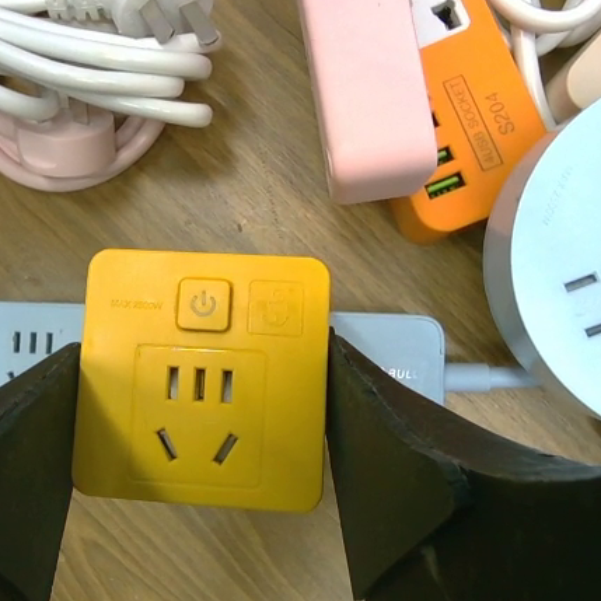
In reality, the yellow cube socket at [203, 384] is 2.2 in wide.
